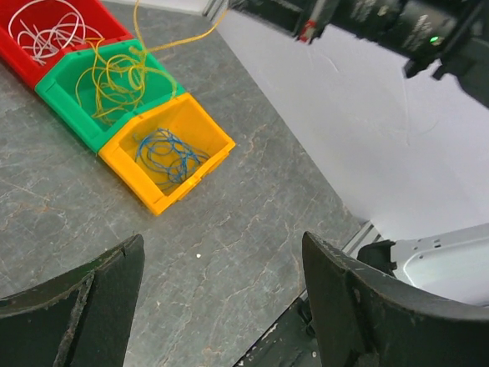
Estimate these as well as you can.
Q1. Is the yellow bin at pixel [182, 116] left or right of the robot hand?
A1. left

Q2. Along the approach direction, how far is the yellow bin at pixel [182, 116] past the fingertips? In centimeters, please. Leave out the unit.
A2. 38.6

